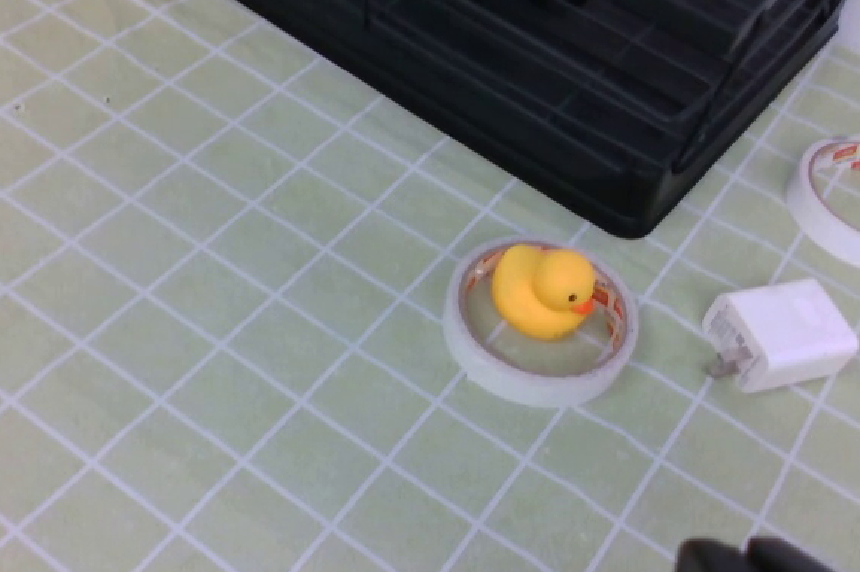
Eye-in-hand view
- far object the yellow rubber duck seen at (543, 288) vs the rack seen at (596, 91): The rack.
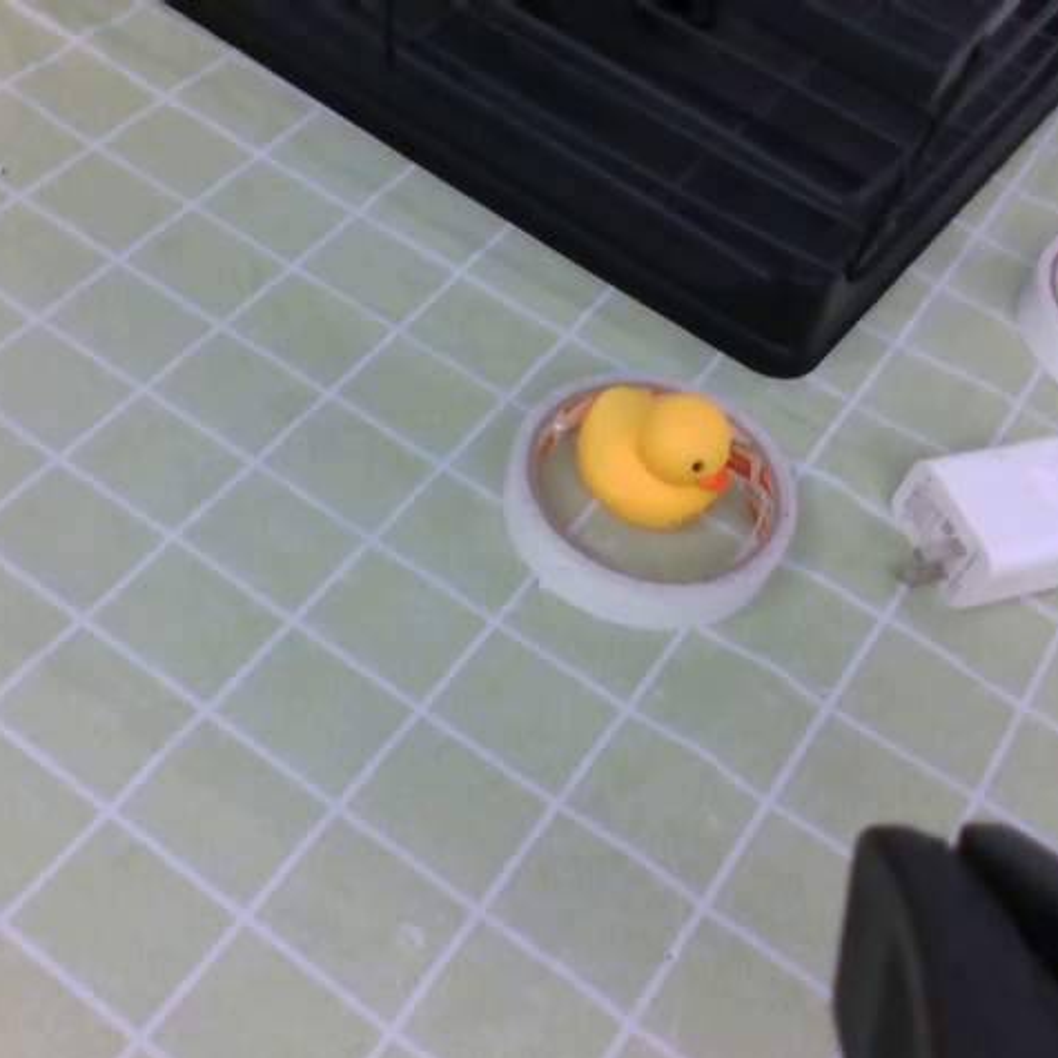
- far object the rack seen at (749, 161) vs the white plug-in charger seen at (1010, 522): The rack.
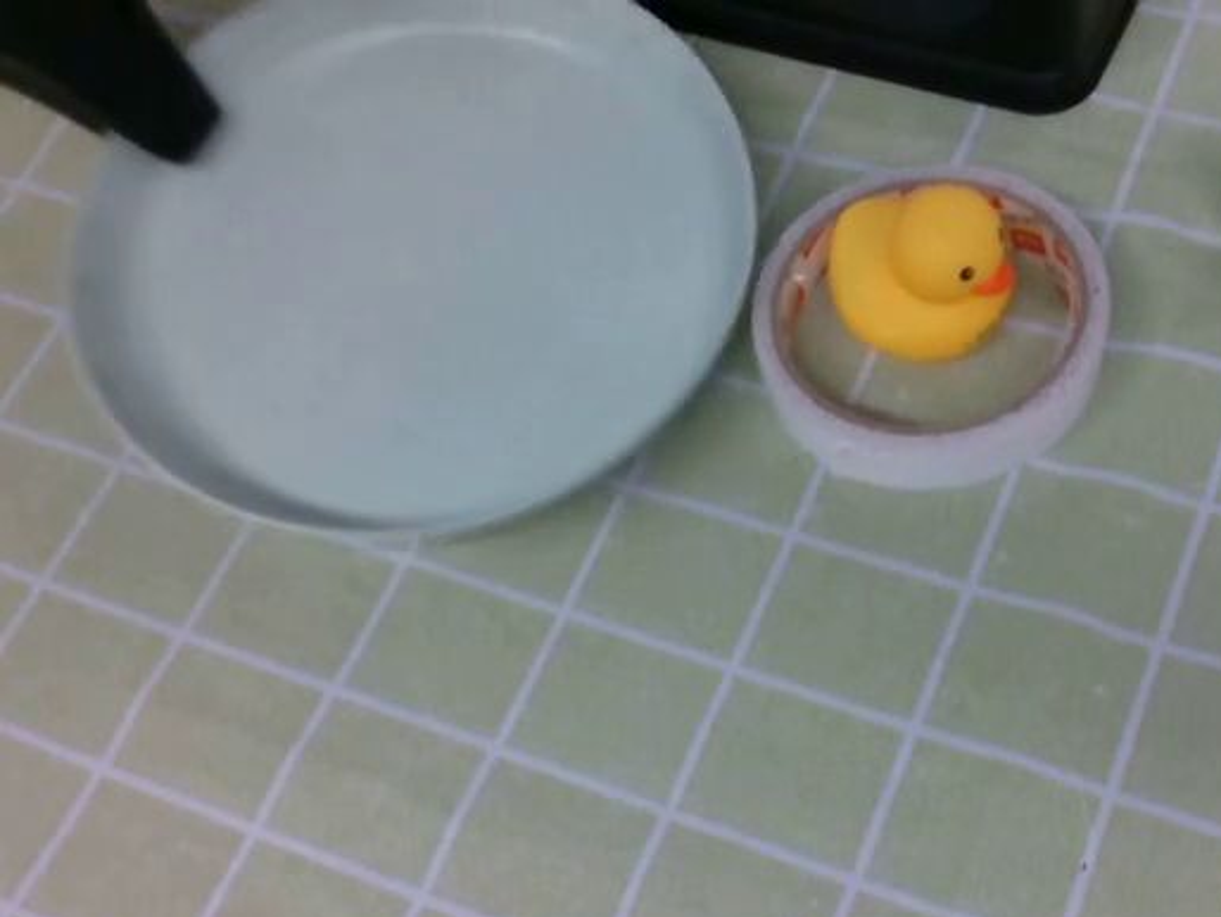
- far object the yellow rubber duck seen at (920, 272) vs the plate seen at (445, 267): The plate.
